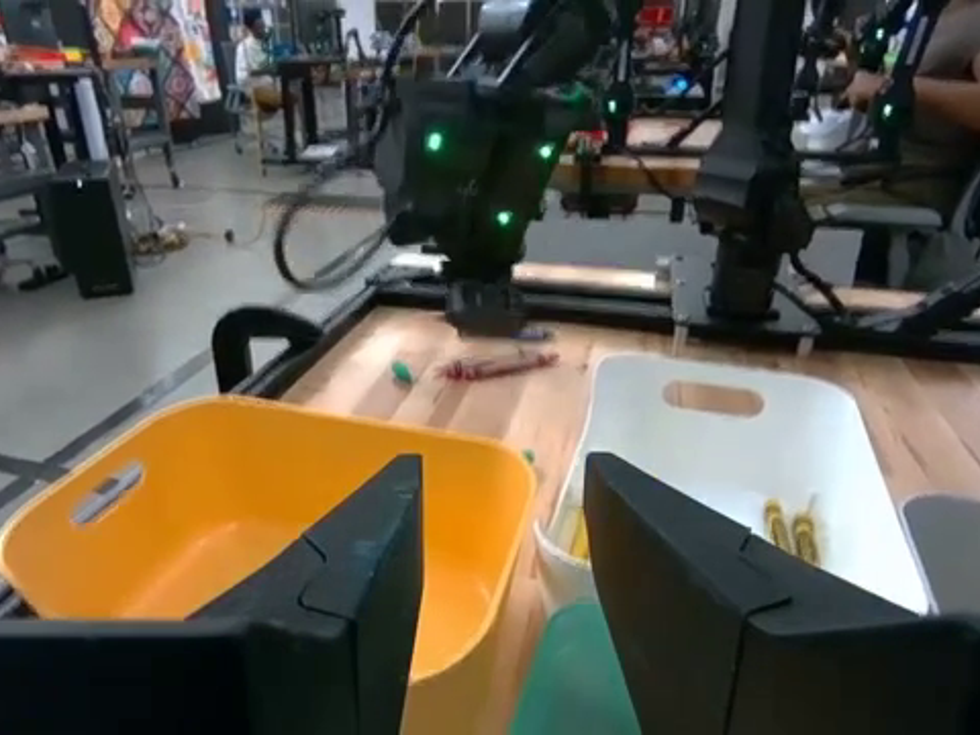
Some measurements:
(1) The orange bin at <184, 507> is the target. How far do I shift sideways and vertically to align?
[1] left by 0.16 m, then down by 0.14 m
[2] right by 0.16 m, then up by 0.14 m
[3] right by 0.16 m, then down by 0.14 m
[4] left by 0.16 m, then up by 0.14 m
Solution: [1]
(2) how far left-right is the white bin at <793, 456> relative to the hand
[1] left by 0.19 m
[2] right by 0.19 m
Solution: [2]
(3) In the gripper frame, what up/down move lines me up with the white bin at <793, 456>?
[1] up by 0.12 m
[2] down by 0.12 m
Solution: [2]
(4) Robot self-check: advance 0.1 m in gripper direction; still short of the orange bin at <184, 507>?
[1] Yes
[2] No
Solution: [1]
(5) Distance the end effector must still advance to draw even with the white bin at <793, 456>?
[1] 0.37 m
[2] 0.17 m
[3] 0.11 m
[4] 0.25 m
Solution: [4]
